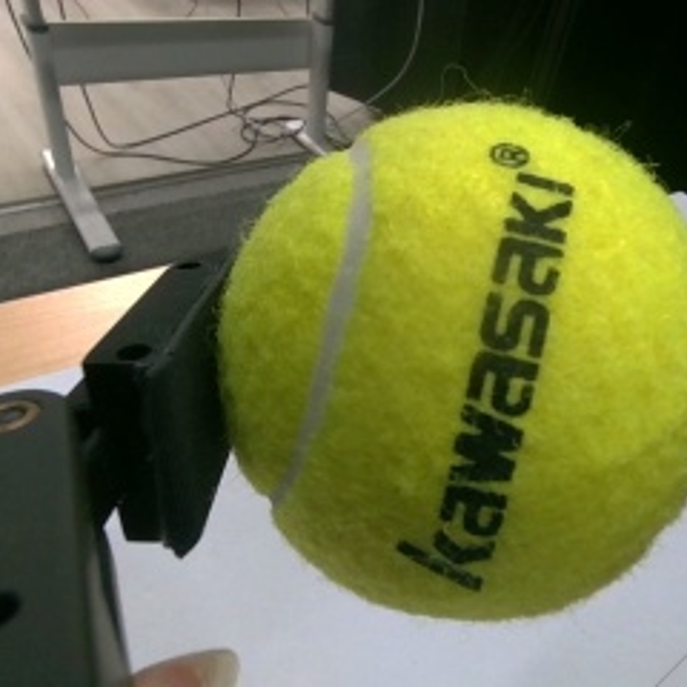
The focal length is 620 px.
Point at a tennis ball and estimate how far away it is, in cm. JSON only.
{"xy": [470, 350], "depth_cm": 6.8}
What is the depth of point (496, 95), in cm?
172.3
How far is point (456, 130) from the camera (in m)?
0.077
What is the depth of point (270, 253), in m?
0.078
